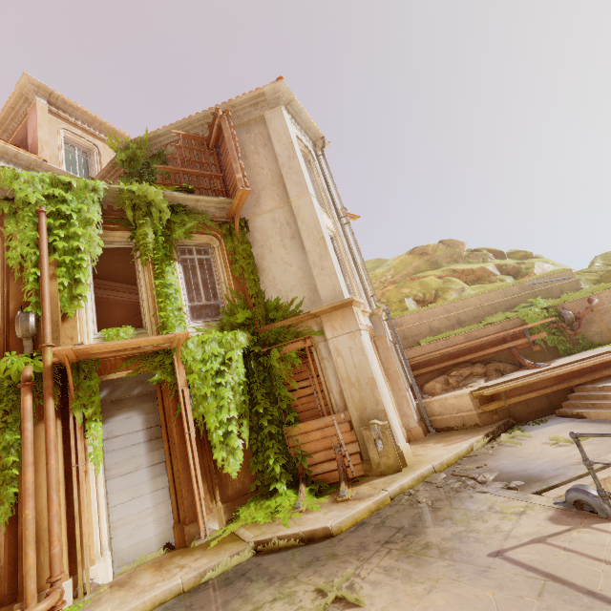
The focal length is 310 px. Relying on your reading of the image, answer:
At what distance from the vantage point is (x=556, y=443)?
680 cm

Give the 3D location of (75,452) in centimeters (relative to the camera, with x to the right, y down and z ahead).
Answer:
(-475, 305, 632)

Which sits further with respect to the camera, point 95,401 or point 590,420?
point 590,420

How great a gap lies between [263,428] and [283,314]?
128 inches

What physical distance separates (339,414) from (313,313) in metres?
2.85

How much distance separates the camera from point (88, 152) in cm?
1418

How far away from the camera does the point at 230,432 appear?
301 inches

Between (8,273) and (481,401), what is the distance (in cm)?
1293

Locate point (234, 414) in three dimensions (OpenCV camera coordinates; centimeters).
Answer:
(-180, 277, 775)

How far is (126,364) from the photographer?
7.32 meters

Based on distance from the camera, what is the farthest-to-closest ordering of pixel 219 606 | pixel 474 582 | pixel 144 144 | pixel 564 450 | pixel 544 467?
pixel 144 144 → pixel 564 450 → pixel 544 467 → pixel 219 606 → pixel 474 582

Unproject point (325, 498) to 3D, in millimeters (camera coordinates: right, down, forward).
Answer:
(444, 4383, 6926)

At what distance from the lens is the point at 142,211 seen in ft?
28.4

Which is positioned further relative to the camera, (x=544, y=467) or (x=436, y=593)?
(x=544, y=467)

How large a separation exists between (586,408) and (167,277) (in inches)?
468

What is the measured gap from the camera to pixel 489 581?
3.40 meters

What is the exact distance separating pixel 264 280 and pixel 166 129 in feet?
23.0

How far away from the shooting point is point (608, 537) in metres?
3.55

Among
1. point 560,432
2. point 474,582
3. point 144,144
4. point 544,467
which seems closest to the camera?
point 474,582

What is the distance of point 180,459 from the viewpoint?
7145 mm

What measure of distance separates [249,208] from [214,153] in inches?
103

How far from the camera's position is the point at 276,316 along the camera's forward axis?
9.27 m

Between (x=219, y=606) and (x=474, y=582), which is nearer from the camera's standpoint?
(x=474, y=582)
